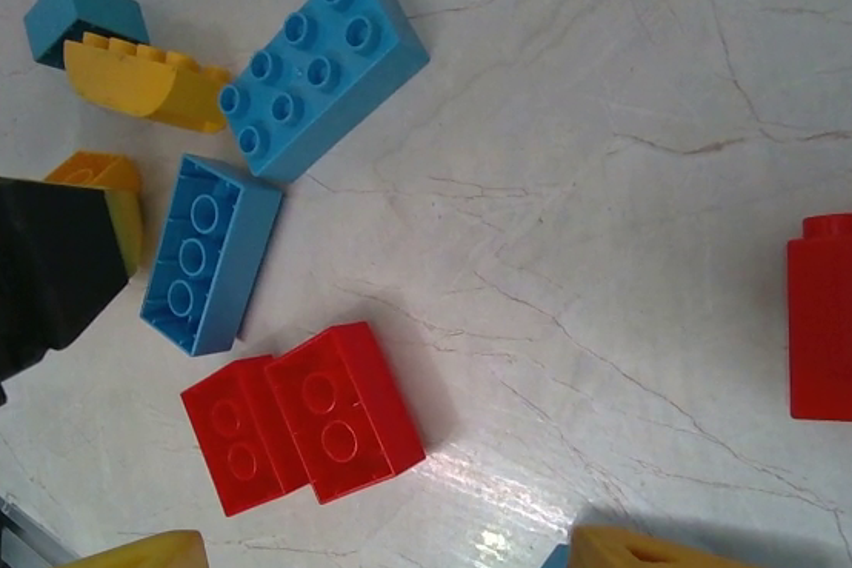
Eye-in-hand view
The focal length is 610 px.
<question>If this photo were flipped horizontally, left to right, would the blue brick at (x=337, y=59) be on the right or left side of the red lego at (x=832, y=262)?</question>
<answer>Right.</answer>
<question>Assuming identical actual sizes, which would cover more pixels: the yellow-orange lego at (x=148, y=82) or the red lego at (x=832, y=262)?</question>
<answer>The red lego.</answer>
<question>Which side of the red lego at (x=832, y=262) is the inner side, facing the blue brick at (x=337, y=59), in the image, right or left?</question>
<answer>Left.</answer>
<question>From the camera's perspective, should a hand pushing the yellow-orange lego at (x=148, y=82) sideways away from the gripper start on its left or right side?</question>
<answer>Right.</answer>
